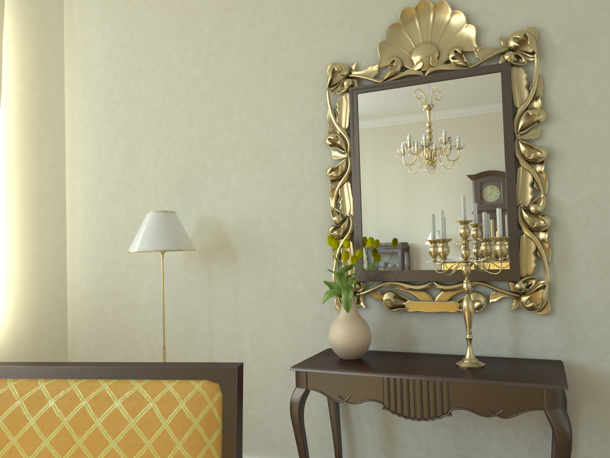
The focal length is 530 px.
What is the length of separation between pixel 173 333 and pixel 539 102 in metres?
2.47

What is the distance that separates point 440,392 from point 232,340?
1422mm

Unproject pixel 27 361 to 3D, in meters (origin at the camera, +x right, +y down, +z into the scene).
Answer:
(-1.91, 0.91, 3.64)

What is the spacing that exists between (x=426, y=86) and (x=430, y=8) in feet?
1.34

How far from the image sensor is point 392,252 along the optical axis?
9.00ft

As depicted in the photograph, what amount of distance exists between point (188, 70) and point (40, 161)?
130cm

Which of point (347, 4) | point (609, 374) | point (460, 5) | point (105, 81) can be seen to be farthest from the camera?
point (105, 81)

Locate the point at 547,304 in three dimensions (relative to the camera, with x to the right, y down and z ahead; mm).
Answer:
(1131, 352, 2467)

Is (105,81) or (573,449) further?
(105,81)

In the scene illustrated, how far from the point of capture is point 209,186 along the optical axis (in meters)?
3.28

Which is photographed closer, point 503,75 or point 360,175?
point 503,75

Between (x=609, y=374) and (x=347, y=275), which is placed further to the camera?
(x=347, y=275)

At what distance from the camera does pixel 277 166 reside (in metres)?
3.09

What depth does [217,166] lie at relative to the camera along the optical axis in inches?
128

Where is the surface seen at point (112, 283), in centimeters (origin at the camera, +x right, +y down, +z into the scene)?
(-131, 37, 358)

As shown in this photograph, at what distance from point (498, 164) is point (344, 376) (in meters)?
1.24

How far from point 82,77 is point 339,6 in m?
1.94

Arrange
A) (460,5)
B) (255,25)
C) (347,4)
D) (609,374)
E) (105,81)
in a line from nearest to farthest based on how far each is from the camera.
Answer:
(609,374) < (460,5) < (347,4) < (255,25) < (105,81)

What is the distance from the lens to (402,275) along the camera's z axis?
271cm

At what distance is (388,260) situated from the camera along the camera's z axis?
2754 mm

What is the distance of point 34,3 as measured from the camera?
376 centimetres

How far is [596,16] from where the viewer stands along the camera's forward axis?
2.43 meters

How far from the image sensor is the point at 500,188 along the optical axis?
2.54 m
